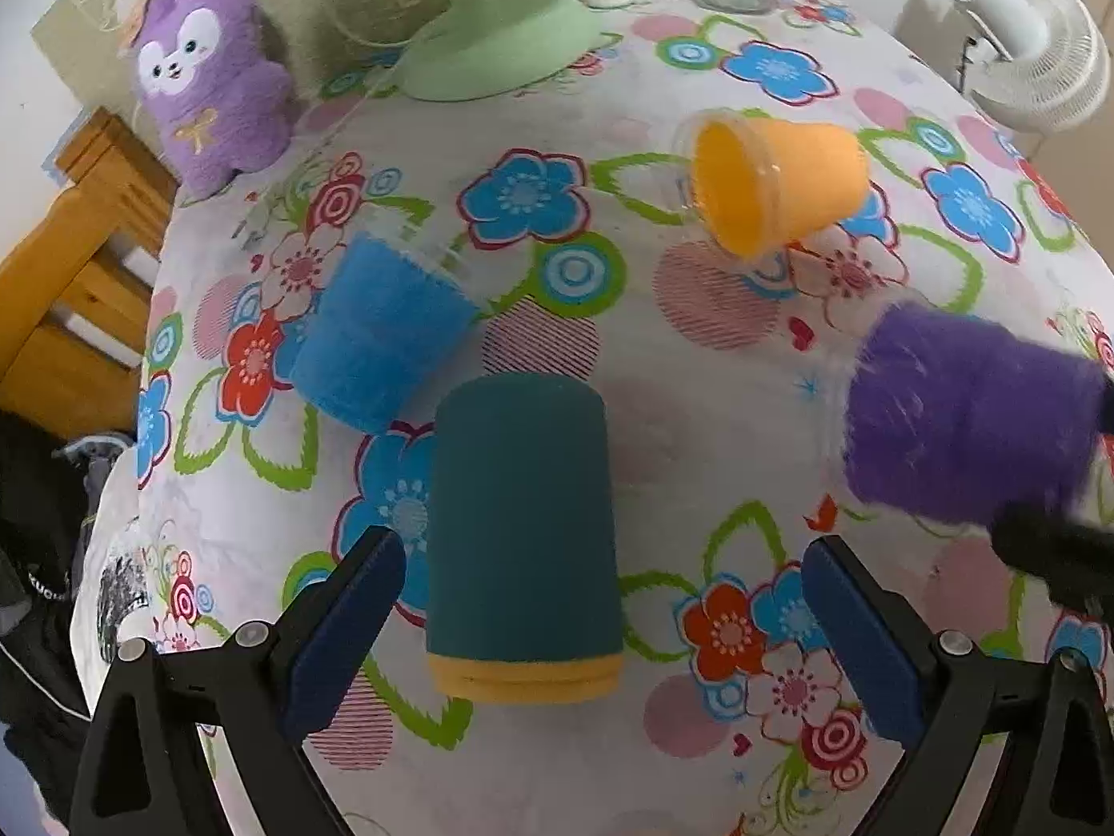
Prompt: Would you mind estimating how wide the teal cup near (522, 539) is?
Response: 2.4 inches

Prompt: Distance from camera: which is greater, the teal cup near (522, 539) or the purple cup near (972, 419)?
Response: The teal cup

